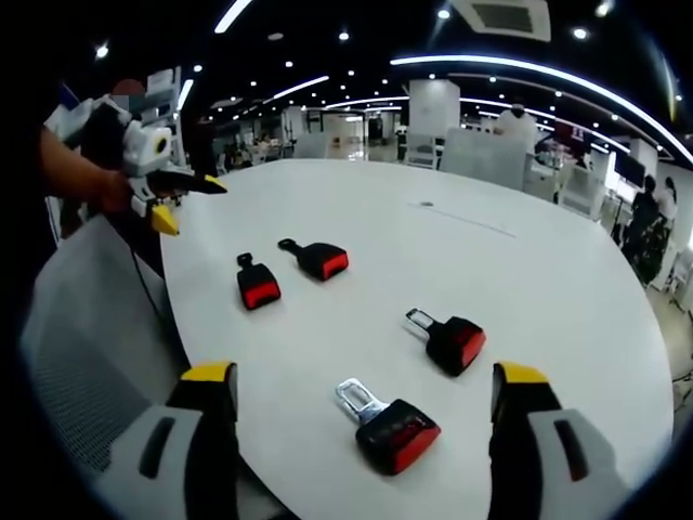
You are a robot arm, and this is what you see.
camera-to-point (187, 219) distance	62.1 centimeters
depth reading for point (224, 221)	55.4 centimeters
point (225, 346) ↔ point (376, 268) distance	23.2 centimeters
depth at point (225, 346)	21.7 centimeters
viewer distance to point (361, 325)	24.7 centimeters
